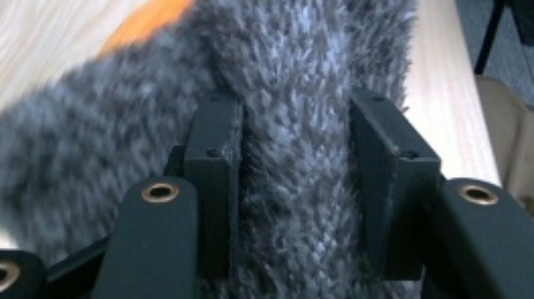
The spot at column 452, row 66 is 0.0 centimeters above the work surface.
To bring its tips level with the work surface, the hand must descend 11.2 centimeters.
